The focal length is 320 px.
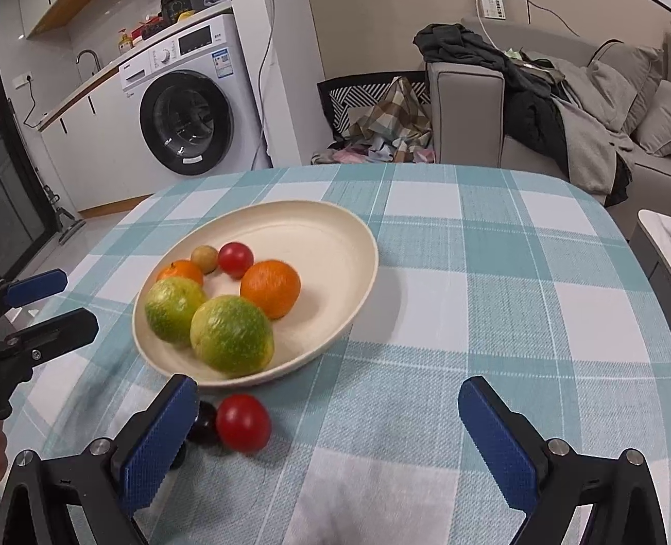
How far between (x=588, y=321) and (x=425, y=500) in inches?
6.73

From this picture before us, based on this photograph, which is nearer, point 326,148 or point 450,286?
point 450,286

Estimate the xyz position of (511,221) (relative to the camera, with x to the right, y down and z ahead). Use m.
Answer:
(0.172, -0.052, 0.273)

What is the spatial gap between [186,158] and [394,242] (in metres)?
1.281

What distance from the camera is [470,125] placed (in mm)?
769

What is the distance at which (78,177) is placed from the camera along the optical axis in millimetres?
1569

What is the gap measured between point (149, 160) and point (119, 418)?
1572 mm

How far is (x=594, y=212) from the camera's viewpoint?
0.272 meters

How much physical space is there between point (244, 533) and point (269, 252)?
0.741 feet

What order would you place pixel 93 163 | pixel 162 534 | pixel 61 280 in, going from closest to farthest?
1. pixel 162 534
2. pixel 61 280
3. pixel 93 163

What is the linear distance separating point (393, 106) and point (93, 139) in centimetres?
167.6

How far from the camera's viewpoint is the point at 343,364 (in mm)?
190

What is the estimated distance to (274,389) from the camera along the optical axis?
0.181 metres

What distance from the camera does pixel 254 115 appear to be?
3.611ft

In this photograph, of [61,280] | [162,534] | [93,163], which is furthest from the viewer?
[93,163]

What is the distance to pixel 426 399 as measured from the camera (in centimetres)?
16.3

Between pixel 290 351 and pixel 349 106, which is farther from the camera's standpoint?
pixel 349 106

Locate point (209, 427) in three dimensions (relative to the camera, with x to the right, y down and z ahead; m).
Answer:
(-0.068, 0.083, 0.146)

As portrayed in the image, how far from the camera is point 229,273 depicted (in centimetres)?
25.3

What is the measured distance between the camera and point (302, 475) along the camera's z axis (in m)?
0.139

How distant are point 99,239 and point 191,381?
1.988m

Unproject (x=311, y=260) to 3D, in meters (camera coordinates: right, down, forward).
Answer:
(-0.020, -0.010, 0.264)

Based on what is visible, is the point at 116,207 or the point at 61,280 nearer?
the point at 61,280
